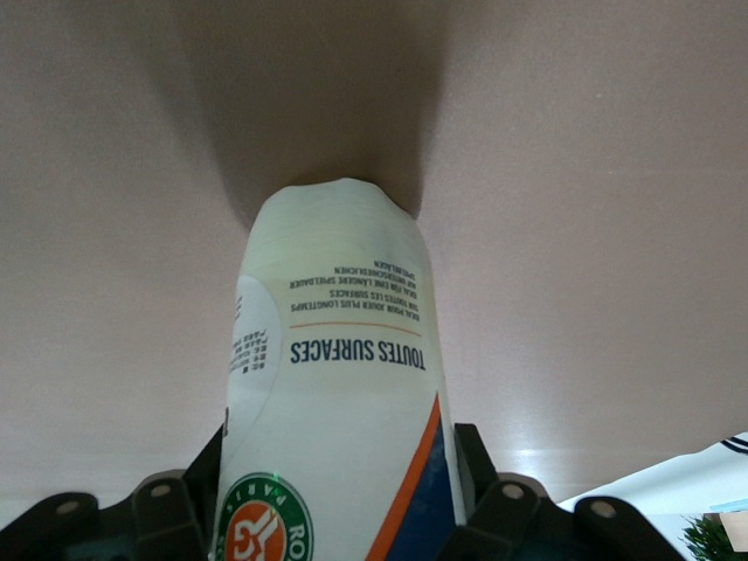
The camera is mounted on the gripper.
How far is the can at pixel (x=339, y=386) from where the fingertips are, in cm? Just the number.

6.0

